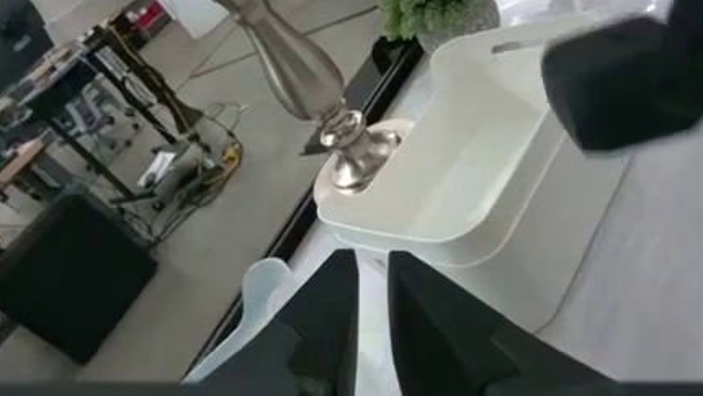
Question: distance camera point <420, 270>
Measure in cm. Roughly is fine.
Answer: About 10 cm.

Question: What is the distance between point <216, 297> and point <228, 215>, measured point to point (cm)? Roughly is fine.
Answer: approx 62 cm

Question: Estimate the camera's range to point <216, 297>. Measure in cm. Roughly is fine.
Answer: Its depth is about 238 cm.

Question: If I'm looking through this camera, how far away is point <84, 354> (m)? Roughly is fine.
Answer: Somewhere near 2.65 m.

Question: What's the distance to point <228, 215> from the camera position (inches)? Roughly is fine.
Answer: The depth is 113 in.

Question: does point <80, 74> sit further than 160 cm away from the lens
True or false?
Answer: true

